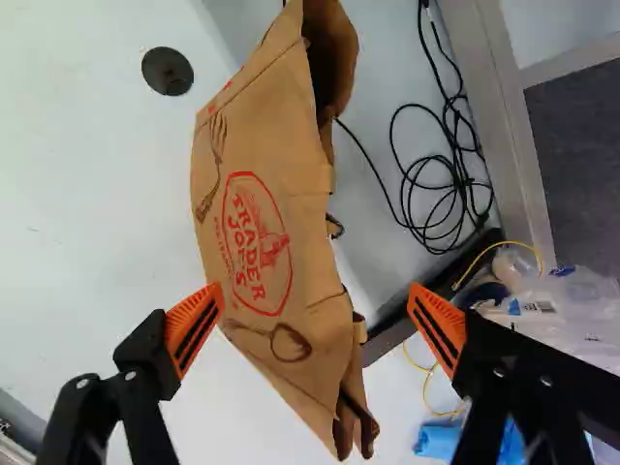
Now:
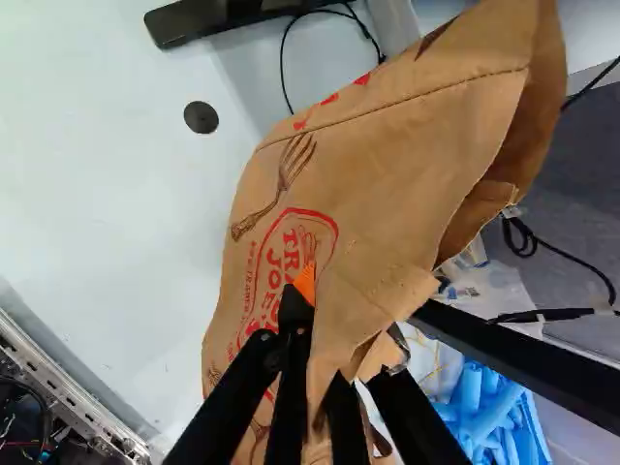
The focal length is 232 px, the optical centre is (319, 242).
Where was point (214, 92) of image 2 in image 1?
[185, 32]
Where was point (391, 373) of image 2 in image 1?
on the gripper
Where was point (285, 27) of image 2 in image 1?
out of view
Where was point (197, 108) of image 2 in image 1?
[159, 57]
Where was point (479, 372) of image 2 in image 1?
hidden
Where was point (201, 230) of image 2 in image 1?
[177, 235]
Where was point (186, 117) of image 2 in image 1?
[146, 73]
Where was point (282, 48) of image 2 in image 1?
out of view
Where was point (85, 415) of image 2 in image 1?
out of view
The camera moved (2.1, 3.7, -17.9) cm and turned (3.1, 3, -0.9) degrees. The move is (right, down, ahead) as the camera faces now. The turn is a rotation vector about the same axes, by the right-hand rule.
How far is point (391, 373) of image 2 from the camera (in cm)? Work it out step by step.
Same point in image 1: it moves with the camera, so can't triangulate
Depth ≈ 10.4 cm
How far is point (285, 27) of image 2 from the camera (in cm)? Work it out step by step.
Same point in image 1: out of view, so can't triangulate
Depth ≈ 60.8 cm
